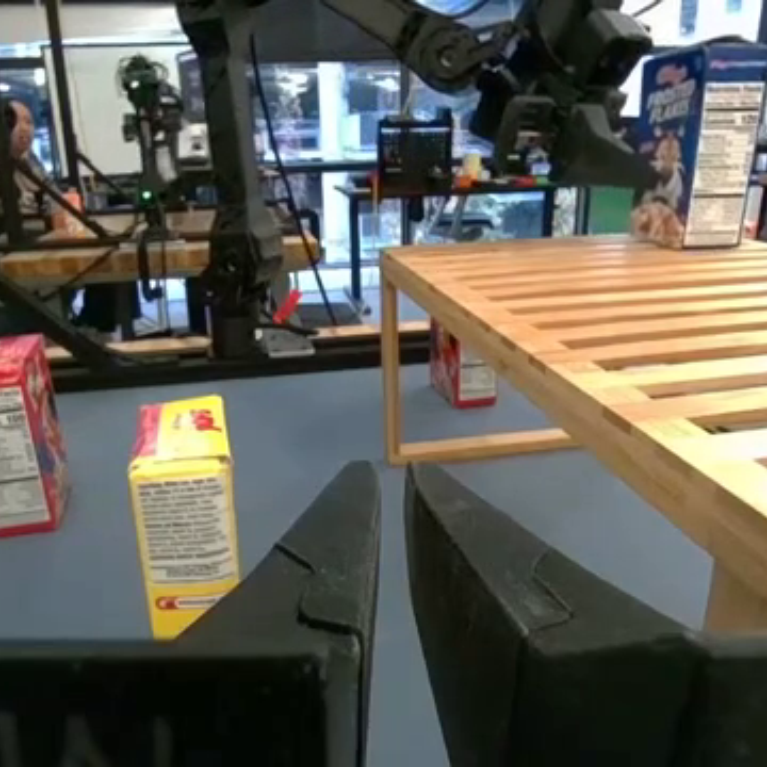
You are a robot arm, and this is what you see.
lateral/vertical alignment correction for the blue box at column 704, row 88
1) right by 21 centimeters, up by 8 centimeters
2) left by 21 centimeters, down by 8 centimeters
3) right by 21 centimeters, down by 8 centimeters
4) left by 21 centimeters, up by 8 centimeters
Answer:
1
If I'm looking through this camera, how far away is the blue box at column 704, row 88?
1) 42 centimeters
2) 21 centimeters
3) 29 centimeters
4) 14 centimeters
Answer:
1
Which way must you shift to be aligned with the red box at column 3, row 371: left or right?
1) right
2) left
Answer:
2
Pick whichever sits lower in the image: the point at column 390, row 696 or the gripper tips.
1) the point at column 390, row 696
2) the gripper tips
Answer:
1
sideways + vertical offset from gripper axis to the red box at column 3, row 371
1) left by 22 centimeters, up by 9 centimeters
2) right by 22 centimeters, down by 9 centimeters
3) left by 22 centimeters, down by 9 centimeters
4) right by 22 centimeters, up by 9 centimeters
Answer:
3
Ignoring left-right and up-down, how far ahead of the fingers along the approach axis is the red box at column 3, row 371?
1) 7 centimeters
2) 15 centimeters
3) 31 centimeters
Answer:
3
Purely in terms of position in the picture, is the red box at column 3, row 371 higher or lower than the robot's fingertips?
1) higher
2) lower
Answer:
1
